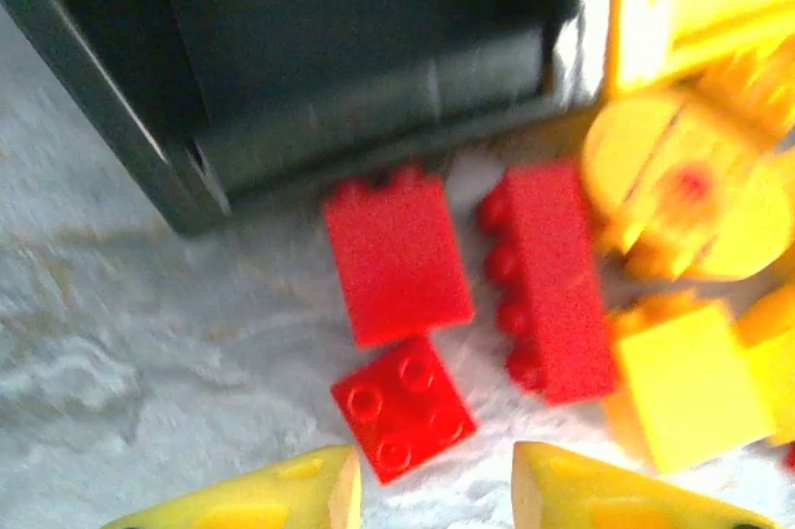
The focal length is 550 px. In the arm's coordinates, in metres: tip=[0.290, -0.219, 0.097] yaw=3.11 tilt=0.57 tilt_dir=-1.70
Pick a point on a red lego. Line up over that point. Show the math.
Red lego: pixel (401, 407)
Going straight down, the gripper lands at: (419, 419)
Error right in the picture: about -0.005 m
Error up in the picture: about 0.003 m
Picture right, in the arm's axes = (cos(yaw), sin(yaw)) = (cos(3.11), sin(3.11)) = (-1.000, 0.032)
Picture up, in the arm's axes = (-sin(yaw), cos(yaw)) = (-0.032, -1.000)
Move = error right * picture right + error up * picture up = -0.005 * (-1.000, 0.032) + 0.003 * (-0.032, -1.000) = (0.005, -0.003) m
Goal = tip + move = (0.290, -0.219) + (0.005, -0.003) = (0.295, -0.222) m
Distance to move = sqrt(0.005^2 + (-0.003)^2) = 0.006 m
Lined up before the move (within 0.02 m)? 0.006 < 0.02, so yes
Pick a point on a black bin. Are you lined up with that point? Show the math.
Black bin: pixel (245, 62)
Going straight down, the gripper lands at: (419, 419)
Error right in the picture: about -0.055 m
Error up in the picture: about 0.109 m
Picture right, in the arm's axes = (cos(yaw), sin(yaw)) = (cos(3.11), sin(3.11)) = (-1.000, 0.032)
Picture up, in the arm's axes = (-sin(yaw), cos(yaw)) = (-0.032, -1.000)
Move = error right * picture right + error up * picture up = -0.055 * (-1.000, 0.032) + 0.109 * (-0.032, -1.000) = (0.052, -0.111) m
Goal = tip + move = (0.290, -0.219) + (0.052, -0.111) = (0.342, -0.330) m
Distance to move = sqrt(0.052^2 + (-0.111)^2) = 0.123 m
Lined up (within 0.02 m)? 0.123 >= 0.02, so no
